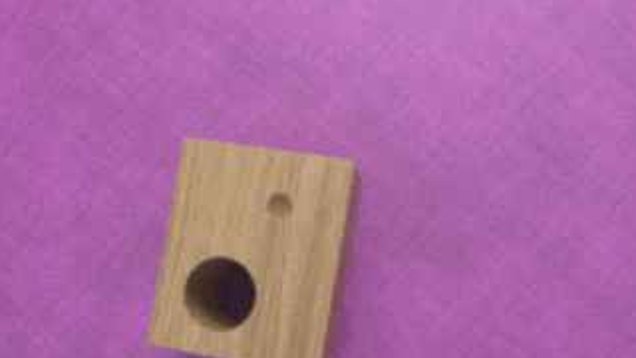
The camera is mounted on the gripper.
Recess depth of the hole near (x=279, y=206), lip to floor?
0.4 centimeters
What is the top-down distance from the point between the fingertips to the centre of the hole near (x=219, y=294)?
5.2 centimeters
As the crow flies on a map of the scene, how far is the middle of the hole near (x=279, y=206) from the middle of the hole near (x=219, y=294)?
4.2 centimeters
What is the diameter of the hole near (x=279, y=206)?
1.0 centimeters
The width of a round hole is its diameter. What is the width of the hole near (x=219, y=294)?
3.0 centimeters
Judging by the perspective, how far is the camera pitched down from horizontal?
78 deg
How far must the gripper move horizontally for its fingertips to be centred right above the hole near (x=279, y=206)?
6.5 centimeters
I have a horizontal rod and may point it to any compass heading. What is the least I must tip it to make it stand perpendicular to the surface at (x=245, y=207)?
90 deg
